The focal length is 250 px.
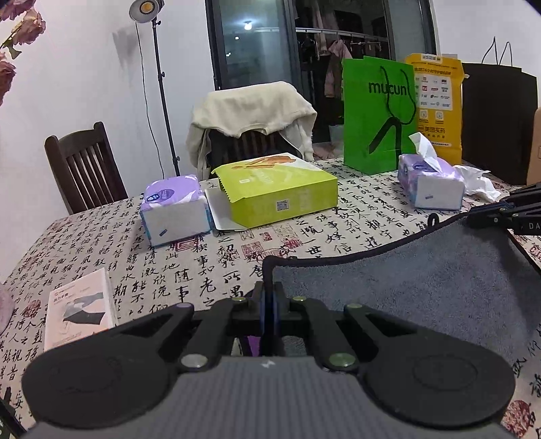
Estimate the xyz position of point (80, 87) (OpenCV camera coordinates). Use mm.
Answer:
(-779, -571, 707)

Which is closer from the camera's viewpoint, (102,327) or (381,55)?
(102,327)

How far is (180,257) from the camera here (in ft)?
1.098

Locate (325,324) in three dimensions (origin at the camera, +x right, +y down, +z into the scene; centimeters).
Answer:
(1.9, 3.3, 7.8)

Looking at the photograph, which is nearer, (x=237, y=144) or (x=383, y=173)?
(x=383, y=173)

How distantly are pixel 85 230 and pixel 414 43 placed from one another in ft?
10.102

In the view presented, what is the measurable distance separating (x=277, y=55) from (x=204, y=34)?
63.9 cm

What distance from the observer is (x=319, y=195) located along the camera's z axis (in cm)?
39.5

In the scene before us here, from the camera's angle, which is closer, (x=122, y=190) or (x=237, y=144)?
(x=122, y=190)

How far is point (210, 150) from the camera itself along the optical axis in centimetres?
126.5

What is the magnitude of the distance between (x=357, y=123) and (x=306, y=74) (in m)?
2.918

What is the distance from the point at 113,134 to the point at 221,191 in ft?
3.069

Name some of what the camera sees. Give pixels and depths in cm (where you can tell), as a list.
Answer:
- calligraphy tablecloth [169, 267]: 31.7 cm
- booklet [79, 304]: 22.3 cm
- lime box [277, 192]: 37.1 cm
- towel [423, 280]

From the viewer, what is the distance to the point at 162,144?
1.516 m

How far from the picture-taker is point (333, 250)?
0.314 meters

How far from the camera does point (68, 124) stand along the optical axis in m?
0.639

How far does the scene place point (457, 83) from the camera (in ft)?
1.470

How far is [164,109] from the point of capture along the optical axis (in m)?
1.404
